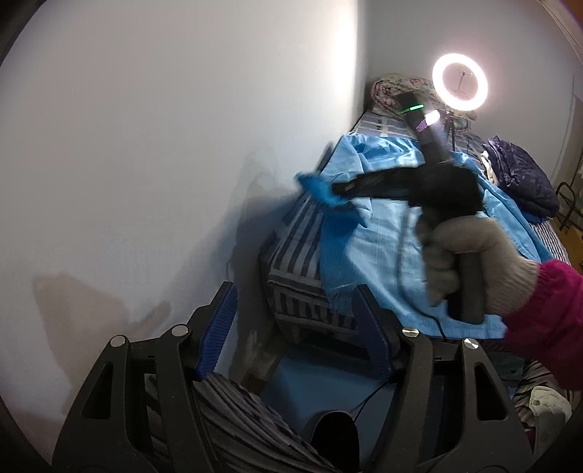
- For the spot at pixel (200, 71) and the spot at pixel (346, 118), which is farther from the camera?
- The spot at pixel (346, 118).
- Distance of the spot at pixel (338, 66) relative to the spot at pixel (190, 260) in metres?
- About 0.609 metres.
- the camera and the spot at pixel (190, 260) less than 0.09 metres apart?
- No.
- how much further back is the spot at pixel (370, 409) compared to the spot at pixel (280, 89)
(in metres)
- About 0.085 metres.
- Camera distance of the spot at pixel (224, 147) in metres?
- About 0.224 metres.
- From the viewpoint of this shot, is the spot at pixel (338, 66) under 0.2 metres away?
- No.
